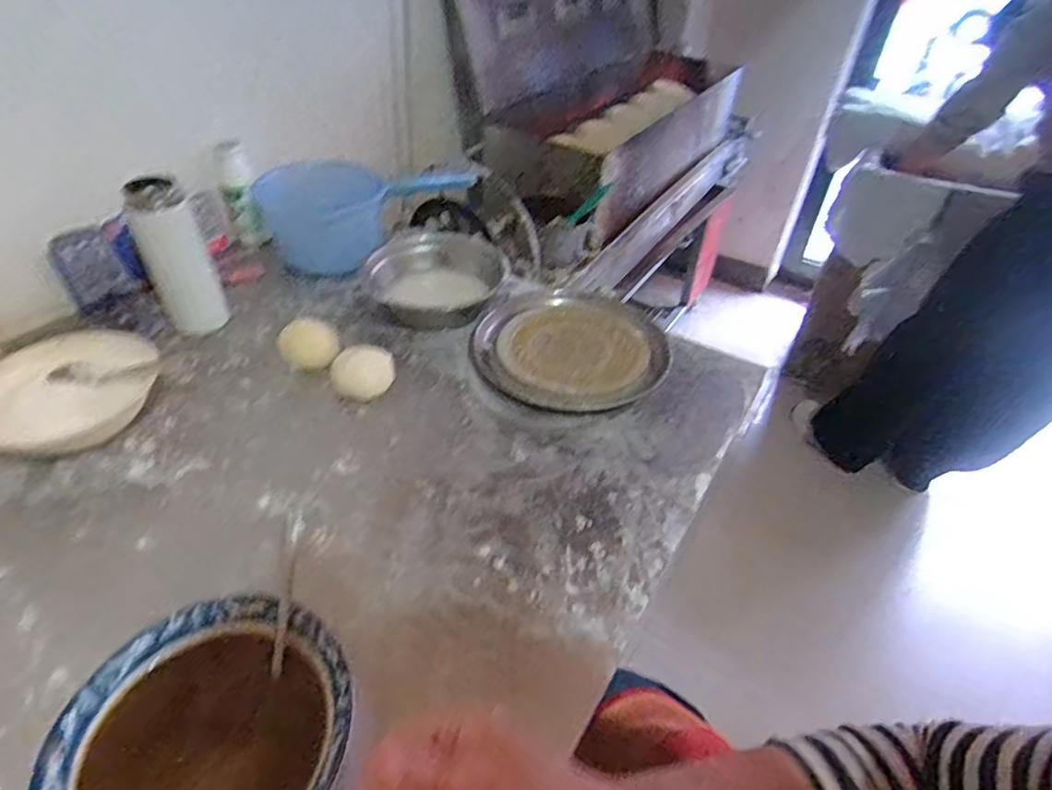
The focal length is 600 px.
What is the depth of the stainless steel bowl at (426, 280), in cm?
77.3
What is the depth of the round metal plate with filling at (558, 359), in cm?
73.4
